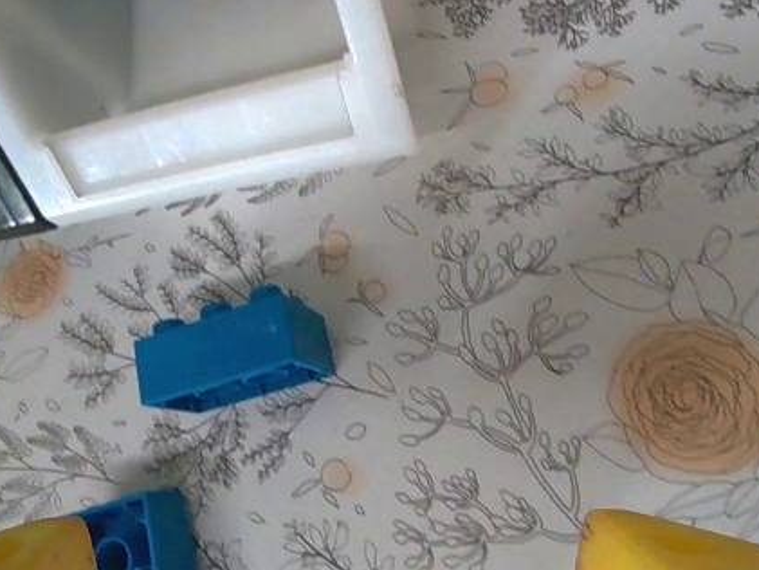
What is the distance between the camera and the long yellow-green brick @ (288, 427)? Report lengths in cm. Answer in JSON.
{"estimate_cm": null}
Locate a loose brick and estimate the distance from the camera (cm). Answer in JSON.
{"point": [233, 350], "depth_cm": 18.9}
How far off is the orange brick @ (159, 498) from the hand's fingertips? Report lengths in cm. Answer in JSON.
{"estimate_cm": null}
